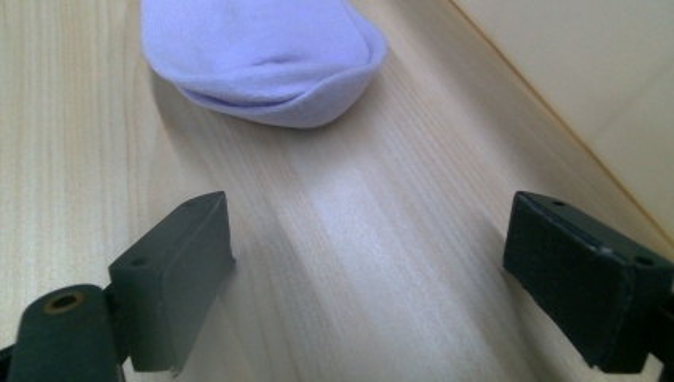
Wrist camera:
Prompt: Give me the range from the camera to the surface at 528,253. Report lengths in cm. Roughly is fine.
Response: Its depth is about 8cm.

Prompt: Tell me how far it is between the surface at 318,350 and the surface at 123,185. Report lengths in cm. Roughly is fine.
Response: 8cm or so.

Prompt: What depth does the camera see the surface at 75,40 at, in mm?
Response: Looks like 151mm.

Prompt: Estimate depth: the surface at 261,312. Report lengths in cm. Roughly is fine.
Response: Looks like 10cm.

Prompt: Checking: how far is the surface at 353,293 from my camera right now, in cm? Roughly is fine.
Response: 10cm, roughly.

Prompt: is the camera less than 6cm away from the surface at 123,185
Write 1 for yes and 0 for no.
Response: 0

